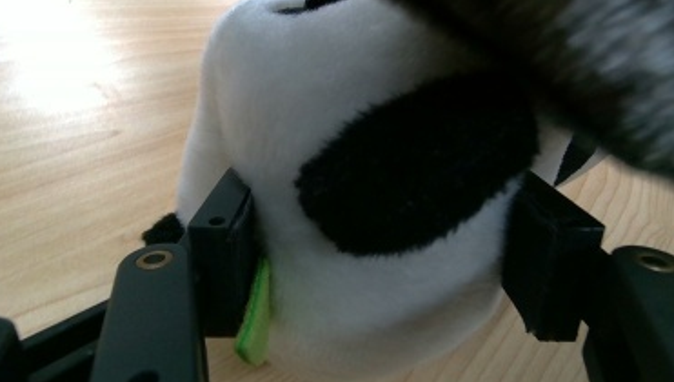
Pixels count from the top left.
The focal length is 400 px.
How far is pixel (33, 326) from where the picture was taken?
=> 12.7 centimetres
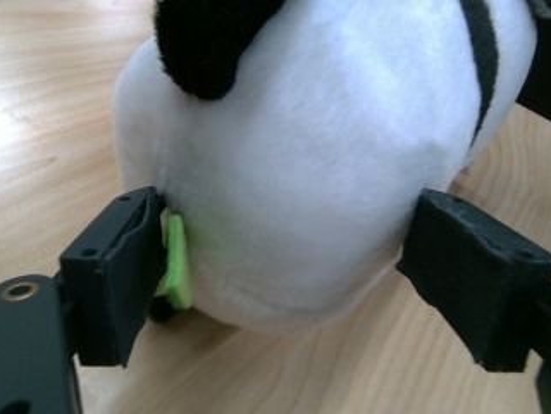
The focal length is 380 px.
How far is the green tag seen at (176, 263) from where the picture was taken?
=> 8.5 centimetres
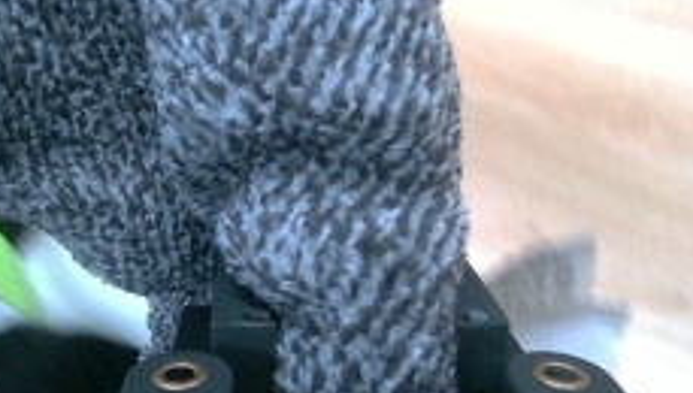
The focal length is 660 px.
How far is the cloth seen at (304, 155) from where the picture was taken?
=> 7.8 centimetres
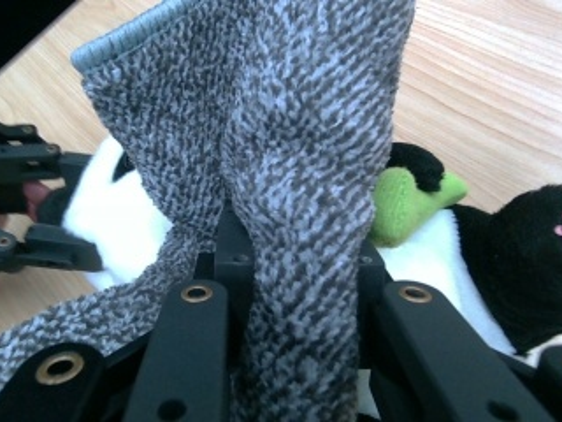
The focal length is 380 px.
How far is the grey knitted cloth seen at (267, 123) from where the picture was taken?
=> 7.8 centimetres
